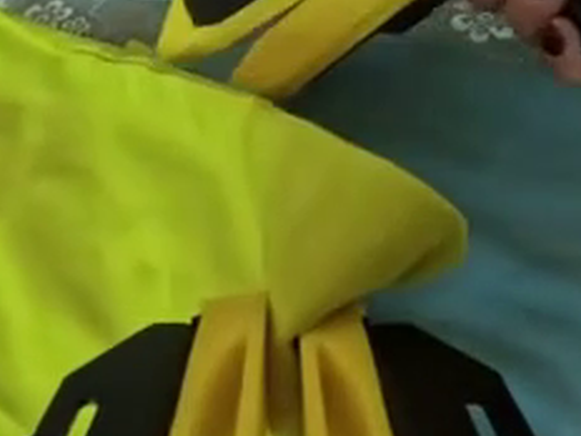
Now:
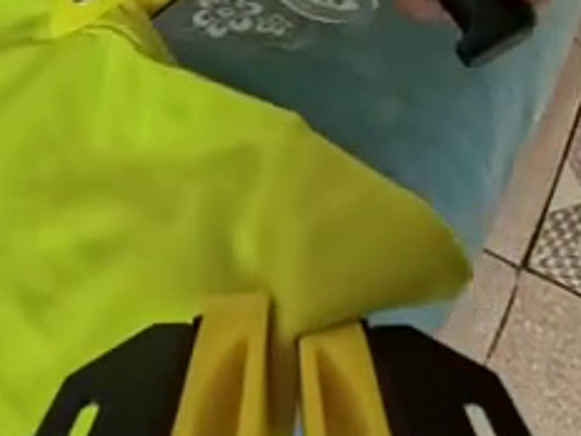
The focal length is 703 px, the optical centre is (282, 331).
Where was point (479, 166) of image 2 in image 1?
out of view
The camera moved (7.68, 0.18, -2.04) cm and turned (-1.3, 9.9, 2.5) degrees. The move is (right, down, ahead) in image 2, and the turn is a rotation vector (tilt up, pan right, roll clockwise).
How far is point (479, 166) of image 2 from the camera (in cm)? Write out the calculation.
In image 1: out of view, so can't triangulate
Depth ≈ 37.7 cm
